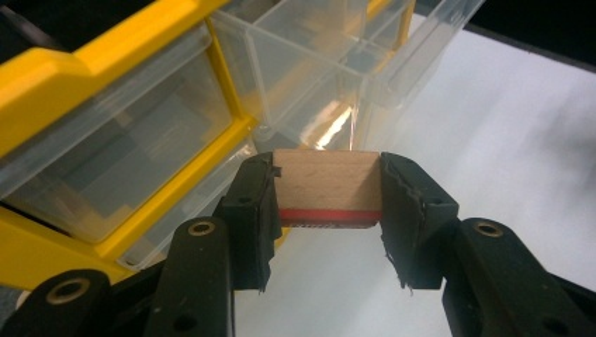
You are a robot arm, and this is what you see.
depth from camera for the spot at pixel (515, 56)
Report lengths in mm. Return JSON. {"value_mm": 517}
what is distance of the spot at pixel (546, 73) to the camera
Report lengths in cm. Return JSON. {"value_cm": 49.1}
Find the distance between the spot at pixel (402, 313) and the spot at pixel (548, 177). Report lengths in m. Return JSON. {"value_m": 0.271}
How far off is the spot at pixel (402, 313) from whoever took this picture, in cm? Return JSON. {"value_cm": 33.1}
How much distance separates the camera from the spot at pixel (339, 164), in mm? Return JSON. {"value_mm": 109}
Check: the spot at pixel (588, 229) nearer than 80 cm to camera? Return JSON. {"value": true}
